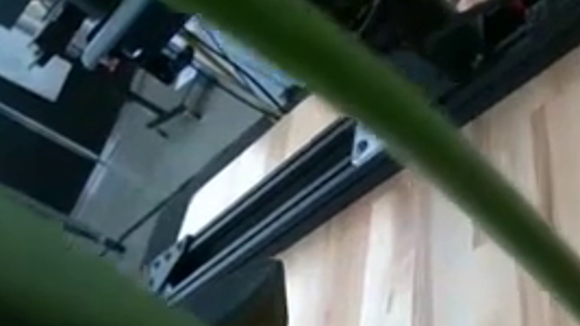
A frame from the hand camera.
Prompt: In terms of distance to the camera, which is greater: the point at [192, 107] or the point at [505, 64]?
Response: The point at [192, 107]

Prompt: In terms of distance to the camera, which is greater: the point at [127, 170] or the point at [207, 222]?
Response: The point at [127, 170]

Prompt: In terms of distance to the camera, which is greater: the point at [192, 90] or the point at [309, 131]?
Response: The point at [192, 90]

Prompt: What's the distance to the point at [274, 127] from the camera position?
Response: Around 67.3cm

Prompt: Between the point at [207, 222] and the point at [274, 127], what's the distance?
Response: Around 10.8cm

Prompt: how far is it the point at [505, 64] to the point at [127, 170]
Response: Around 484.4cm

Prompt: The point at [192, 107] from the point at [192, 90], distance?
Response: Around 15.4cm

